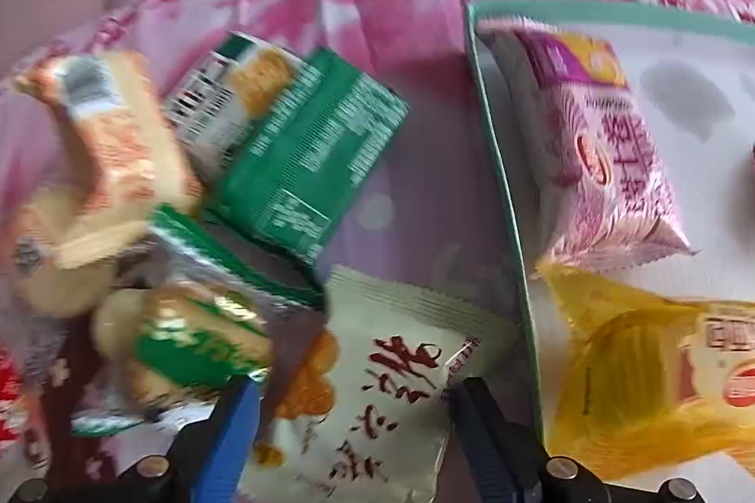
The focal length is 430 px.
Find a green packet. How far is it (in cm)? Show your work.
Pixel: (288, 186)
Edges: (260, 125), (359, 187)
Apparent size = √((359 - 260)² + (187 - 125)²) = 117 px
Real size ≈ 3.9 cm
Distance = focal length · real size / apparent size = 430 · 3.9 / 117 = 14.3 cm
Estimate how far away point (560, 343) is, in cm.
11.3
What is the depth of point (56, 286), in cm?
14.4
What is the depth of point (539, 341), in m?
0.12
